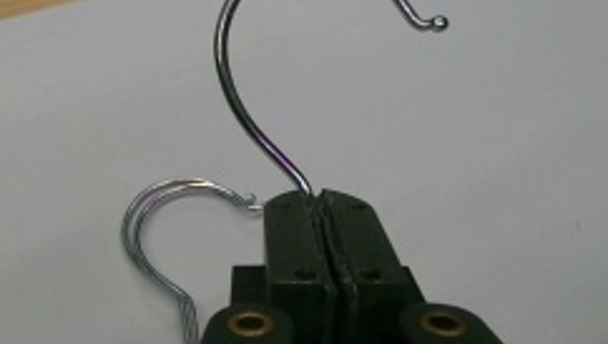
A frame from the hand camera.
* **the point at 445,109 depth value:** 27.3 centimeters
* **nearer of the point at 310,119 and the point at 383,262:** the point at 383,262
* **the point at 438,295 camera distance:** 20.7 centimeters
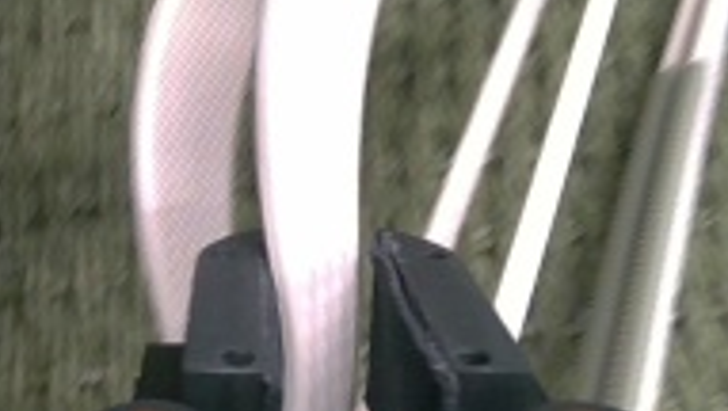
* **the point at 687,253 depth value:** 22.1 centimeters
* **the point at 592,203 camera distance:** 22.4 centimeters
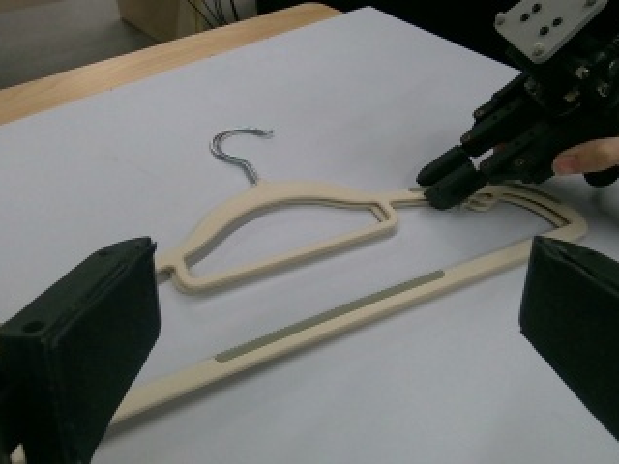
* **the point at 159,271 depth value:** 25.2 centimeters
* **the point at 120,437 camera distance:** 19.1 centimeters
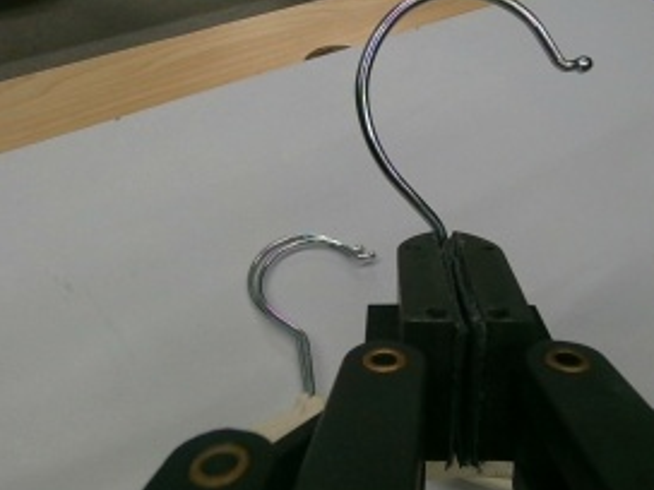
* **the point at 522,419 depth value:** 7.5 centimeters
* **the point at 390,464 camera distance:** 5.4 centimeters
